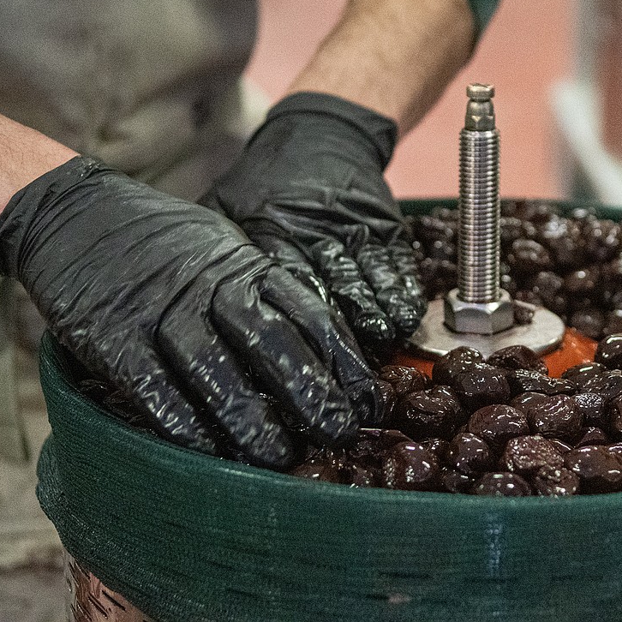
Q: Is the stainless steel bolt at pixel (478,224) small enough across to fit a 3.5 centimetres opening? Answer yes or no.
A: Yes
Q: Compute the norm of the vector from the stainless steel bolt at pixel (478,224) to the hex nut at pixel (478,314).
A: 4.7 centimetres
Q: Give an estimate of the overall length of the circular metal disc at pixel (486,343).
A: 7.5 centimetres
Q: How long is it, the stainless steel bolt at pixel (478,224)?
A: 11.9 centimetres
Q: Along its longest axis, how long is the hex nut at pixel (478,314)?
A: 3.3 centimetres
